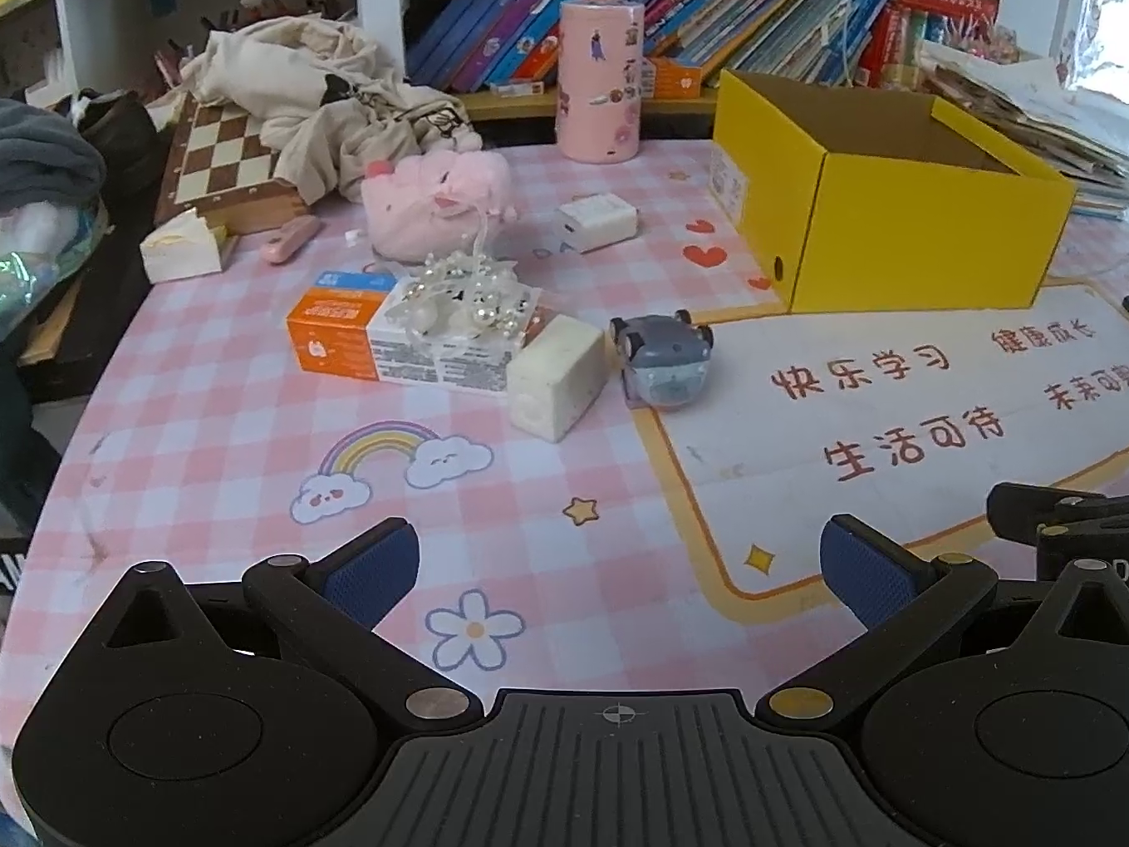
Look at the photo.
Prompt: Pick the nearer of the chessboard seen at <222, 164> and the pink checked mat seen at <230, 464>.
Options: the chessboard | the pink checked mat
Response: the pink checked mat

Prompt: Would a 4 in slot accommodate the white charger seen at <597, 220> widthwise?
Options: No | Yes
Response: Yes

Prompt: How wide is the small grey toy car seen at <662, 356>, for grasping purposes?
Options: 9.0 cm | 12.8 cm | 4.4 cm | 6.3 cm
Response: 4.4 cm

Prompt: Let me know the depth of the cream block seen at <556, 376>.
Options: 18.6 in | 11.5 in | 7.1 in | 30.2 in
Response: 11.5 in

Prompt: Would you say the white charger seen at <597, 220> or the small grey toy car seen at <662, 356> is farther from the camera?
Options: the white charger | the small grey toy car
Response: the white charger

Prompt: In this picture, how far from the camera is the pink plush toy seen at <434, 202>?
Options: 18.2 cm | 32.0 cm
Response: 32.0 cm

